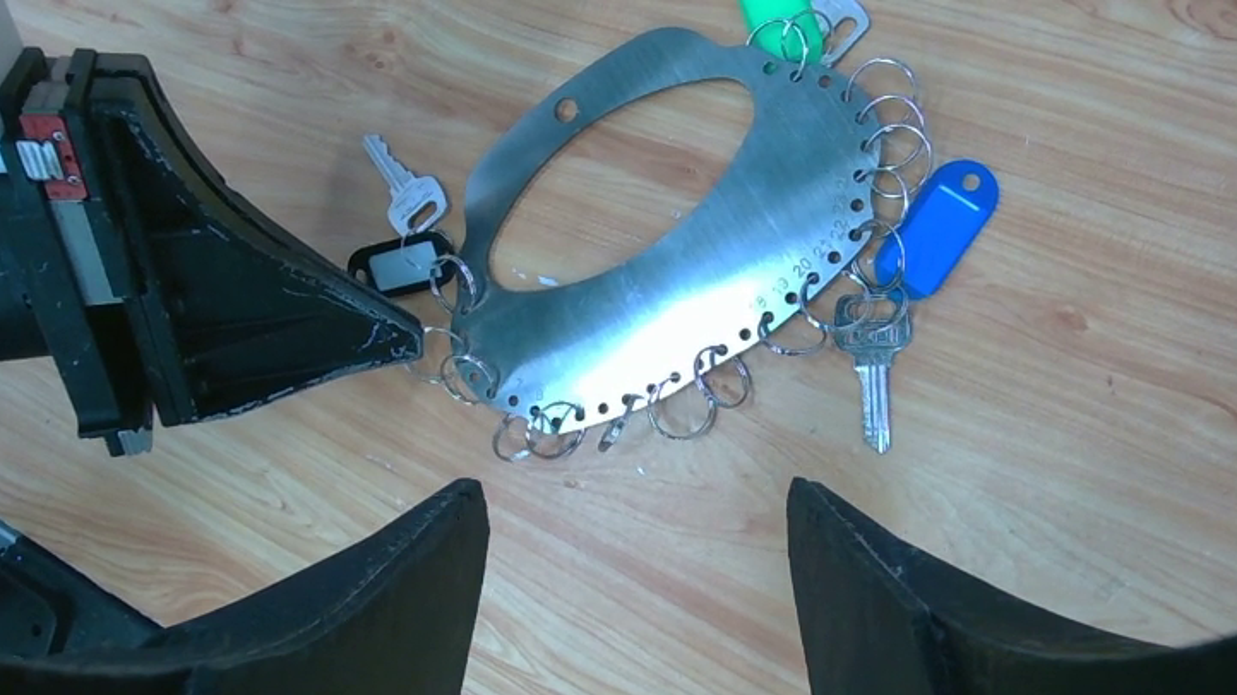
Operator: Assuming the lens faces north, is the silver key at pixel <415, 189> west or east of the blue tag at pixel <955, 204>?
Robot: West.
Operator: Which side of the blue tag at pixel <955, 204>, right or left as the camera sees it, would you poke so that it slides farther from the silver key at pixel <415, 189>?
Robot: Left.
